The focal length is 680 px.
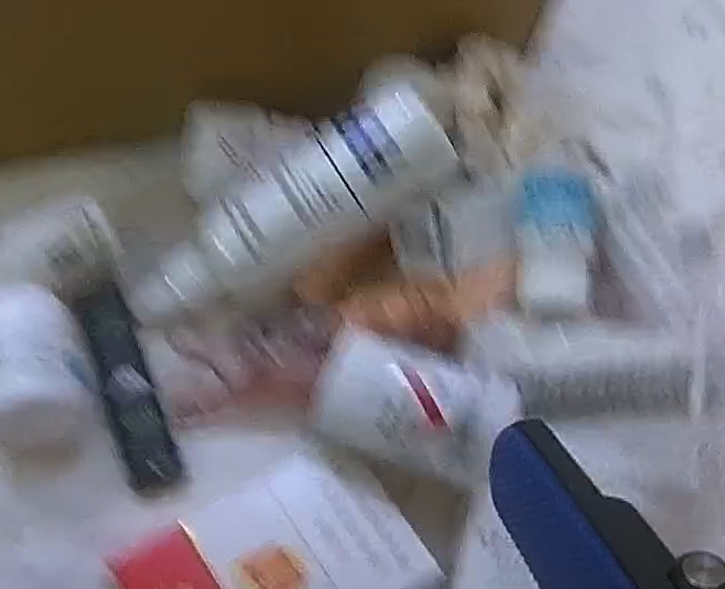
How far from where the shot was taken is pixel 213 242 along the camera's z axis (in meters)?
0.226

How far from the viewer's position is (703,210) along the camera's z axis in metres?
0.298

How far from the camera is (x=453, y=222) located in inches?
9.29

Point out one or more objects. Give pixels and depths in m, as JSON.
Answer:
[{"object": "red-and-white carton", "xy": [271, 577], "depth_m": 0.182}]

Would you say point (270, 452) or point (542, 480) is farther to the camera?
point (270, 452)

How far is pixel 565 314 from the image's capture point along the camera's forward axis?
231 mm

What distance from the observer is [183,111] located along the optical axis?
0.267m

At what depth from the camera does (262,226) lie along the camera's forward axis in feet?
0.723

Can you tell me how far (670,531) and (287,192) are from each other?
0.185 meters

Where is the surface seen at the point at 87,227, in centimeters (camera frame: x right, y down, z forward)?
(-9.5, -2.3, 22.2)

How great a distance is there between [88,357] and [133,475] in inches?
1.83

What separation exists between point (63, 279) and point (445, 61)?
182 mm

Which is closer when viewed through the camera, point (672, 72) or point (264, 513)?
point (264, 513)

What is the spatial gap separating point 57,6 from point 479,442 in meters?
0.198

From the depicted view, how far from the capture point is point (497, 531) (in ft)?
0.630

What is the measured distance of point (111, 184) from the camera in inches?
10.31

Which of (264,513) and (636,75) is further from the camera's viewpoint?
(636,75)

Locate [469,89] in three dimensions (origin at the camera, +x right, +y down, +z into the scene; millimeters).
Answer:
(43, -75, 248)
